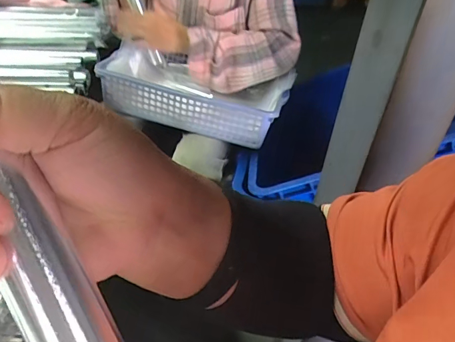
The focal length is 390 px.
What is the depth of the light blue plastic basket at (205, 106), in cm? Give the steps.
Edges: (95, 68), (287, 100)
True span ≈ 42.2 cm
Span in pixels = √((287 - 95)² + (100 - 68)²) = 195 px
Depth = focal length × true span / span in pixels = 390 × 42.2 / 195 = 84.4 cm
